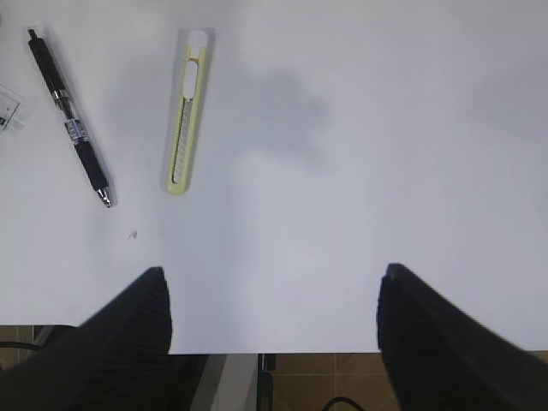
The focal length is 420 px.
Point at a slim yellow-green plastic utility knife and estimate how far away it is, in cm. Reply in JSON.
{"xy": [191, 93], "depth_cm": 32.0}
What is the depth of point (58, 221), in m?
0.336
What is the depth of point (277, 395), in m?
1.142
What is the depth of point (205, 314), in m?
0.338
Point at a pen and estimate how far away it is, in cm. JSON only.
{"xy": [43, 56], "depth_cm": 31.8}
